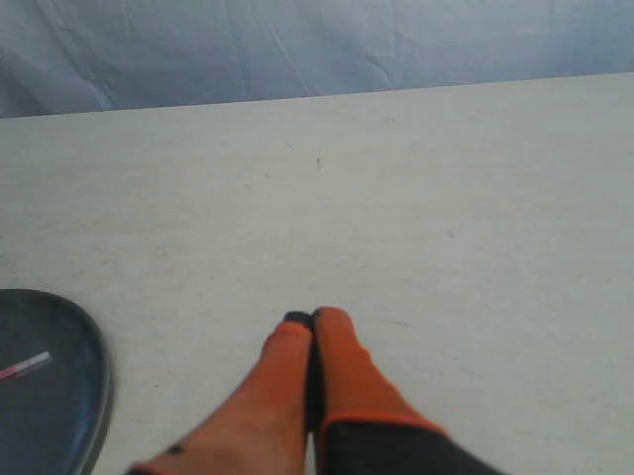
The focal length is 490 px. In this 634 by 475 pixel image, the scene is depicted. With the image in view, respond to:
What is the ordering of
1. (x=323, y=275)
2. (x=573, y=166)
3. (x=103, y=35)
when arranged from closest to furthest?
(x=323, y=275)
(x=573, y=166)
(x=103, y=35)

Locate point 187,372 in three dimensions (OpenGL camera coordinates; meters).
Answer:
(-0.080, -0.095, -0.317)

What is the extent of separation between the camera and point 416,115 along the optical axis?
549 millimetres

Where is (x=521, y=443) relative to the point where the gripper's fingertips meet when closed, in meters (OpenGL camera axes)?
(0.109, -0.081, -0.136)

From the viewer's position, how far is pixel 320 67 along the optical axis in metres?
0.73

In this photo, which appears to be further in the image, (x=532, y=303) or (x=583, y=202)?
(x=583, y=202)

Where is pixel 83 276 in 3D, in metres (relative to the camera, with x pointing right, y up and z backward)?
(-0.187, -0.042, -0.404)

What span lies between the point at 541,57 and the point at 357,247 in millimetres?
458

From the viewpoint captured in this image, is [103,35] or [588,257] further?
[103,35]

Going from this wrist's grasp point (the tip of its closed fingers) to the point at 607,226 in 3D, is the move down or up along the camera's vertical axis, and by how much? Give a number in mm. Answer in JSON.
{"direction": "up", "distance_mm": 32}

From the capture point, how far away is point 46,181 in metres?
0.54

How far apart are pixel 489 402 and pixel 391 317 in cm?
8.0

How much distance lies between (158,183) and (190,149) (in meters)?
0.07

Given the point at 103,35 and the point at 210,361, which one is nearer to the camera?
the point at 210,361

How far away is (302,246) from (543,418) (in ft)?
0.67

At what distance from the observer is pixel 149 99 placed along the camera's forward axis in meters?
0.81

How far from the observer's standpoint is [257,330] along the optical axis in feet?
1.10

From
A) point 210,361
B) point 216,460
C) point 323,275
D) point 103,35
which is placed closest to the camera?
point 216,460

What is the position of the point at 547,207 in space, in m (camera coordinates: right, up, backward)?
(0.190, 0.015, -0.397)

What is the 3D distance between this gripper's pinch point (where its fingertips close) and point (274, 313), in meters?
0.23

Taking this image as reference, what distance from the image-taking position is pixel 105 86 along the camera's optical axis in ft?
2.62

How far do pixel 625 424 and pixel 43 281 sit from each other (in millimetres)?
414

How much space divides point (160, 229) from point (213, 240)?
0.06 meters

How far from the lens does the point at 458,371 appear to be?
0.29 metres

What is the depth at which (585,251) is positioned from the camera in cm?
35.4

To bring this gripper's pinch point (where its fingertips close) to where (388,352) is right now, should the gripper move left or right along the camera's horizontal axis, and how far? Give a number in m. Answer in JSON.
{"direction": "right", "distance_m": 0.048}

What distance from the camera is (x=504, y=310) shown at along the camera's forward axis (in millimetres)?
323
